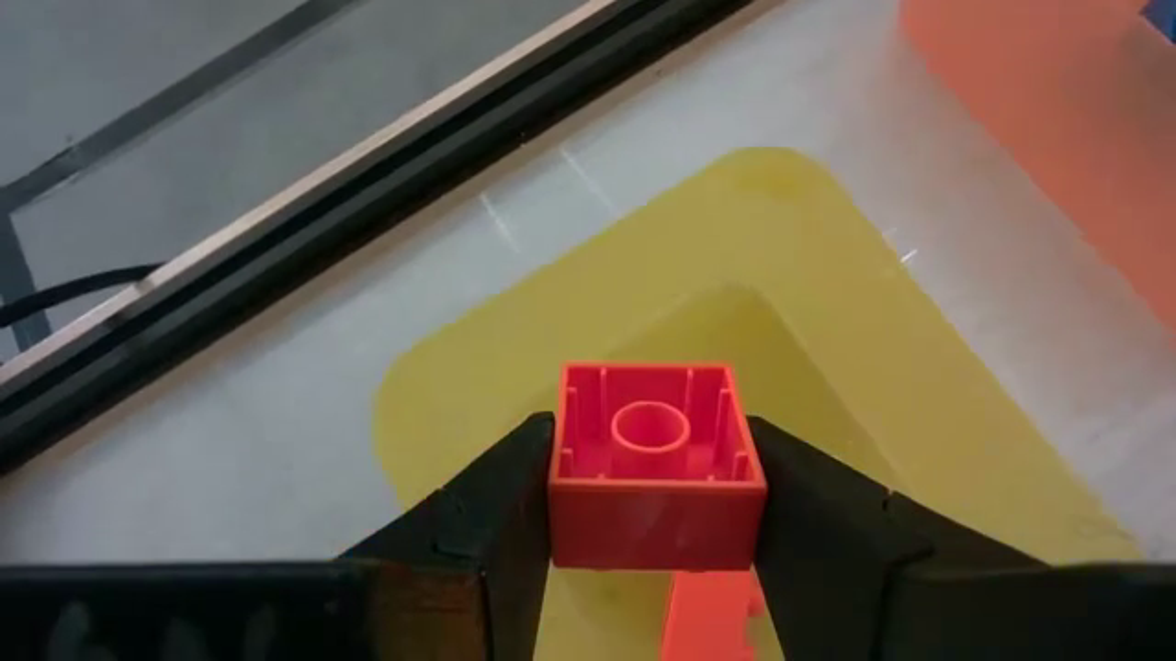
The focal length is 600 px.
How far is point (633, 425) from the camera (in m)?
0.10
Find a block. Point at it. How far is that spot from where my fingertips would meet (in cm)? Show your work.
Where the fingertips would meet: at (648, 440), depth ≈ 11.0 cm
Block: at (655, 480), depth ≈ 8.8 cm
Ahead = object depth - fingertip depth = 8.8 - 11.0 = -2.2 cm
Right of the fingertips ≈ -0.1 cm
Down from the fingertips ≈ 0.2 cm
Total distance = √(ahead² + right² + down²) = √((-2.2)² + (-0.1)² + 0.2²) = 2.2 cm
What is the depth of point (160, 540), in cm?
20.9
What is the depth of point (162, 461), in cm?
21.7
